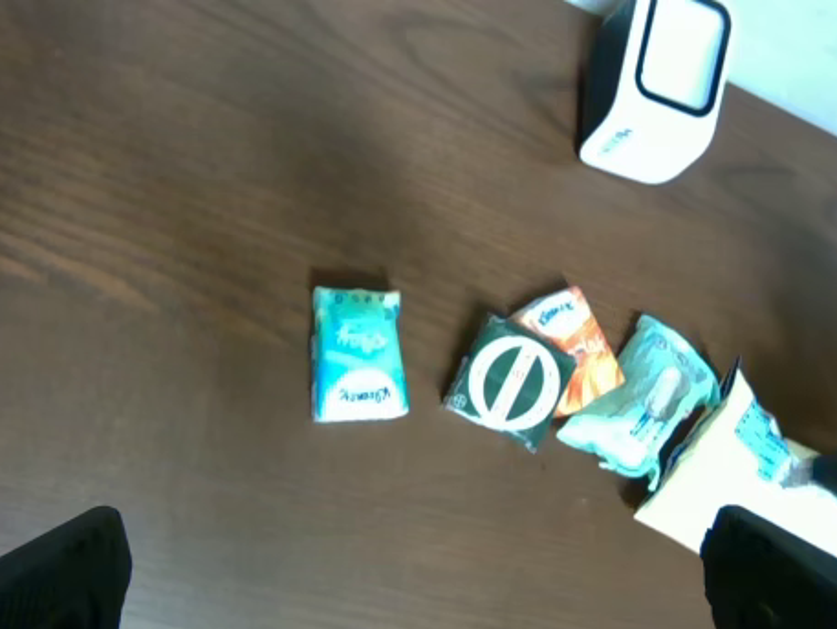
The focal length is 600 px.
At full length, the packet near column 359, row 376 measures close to 72 millimetres.
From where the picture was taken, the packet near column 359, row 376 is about 330 millimetres away.
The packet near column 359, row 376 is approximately 49 millimetres in width.
